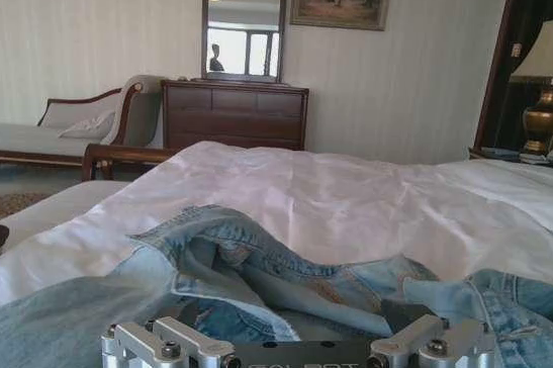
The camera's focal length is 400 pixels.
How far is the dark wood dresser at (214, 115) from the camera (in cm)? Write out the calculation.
Physical span: about 113.7 cm
Opposite edges: (163, 115), (305, 115)
Span in the image = 305 - 163 = 142 px
Depth = focal length * physical span / span in the image = 400 * 113.7 / 142 = 320.3 cm
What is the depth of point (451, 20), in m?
3.326
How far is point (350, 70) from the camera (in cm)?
348.3
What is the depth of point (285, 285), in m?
0.514
